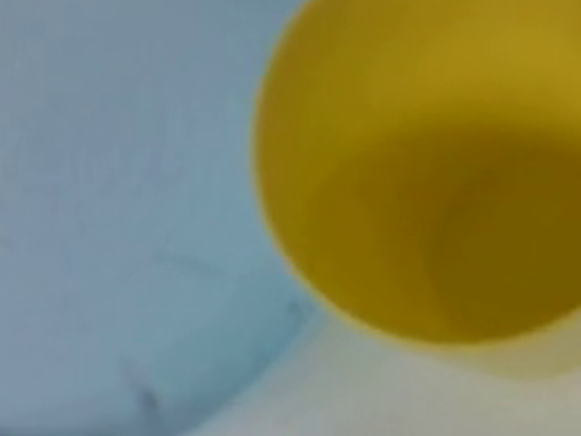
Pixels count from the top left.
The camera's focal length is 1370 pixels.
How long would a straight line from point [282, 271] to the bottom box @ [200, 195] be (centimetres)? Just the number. not in frame
Point to the cup, then give the depth in centimetres. [475, 137], 34.0 cm
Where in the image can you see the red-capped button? not in this picture
